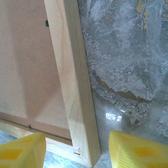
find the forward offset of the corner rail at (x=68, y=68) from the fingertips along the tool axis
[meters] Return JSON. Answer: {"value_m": 0.022}
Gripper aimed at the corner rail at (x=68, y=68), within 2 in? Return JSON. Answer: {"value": true}
